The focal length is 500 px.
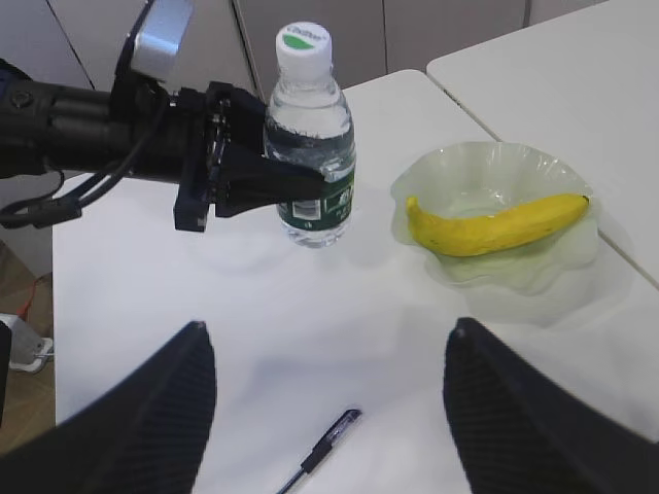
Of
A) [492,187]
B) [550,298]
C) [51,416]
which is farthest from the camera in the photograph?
[51,416]

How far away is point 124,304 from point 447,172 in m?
0.415

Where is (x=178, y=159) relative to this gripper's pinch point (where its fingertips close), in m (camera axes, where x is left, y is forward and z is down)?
(0.104, 0.228, -0.072)

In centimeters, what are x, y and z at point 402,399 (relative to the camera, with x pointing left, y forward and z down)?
(-6.5, 46.8, 16.0)

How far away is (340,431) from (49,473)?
418mm

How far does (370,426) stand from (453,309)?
0.150 metres

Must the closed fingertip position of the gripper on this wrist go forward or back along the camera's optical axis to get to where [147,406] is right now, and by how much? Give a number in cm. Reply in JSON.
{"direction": "back", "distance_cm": 4.0}

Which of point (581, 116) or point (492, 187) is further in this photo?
point (581, 116)

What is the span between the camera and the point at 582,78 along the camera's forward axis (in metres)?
0.774

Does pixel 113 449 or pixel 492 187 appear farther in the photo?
pixel 492 187

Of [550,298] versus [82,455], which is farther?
[550,298]

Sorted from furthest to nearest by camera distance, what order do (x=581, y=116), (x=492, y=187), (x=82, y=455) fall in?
(x=581, y=116) → (x=492, y=187) → (x=82, y=455)

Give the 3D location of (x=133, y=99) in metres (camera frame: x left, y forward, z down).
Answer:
(0.126, 0.324, -0.081)

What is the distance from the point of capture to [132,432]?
0.074 metres

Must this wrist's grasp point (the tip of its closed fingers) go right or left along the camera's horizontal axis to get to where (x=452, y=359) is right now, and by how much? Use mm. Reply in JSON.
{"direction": "right", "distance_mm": 28}

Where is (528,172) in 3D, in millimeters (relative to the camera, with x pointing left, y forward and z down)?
(-232, 597, -64)

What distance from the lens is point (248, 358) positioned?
52.0 cm

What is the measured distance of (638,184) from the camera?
2.006 feet

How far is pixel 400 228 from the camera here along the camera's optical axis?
53.9cm

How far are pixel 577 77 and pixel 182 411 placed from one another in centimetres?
83.4

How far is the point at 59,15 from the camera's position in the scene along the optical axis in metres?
1.177

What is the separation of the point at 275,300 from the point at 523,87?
20.10 inches

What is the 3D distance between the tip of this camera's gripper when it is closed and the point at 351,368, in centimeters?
39.2

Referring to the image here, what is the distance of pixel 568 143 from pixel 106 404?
70.8 cm

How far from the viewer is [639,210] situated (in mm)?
586

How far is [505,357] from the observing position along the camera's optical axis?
3.79 inches

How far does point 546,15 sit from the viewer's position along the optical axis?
156.9 centimetres
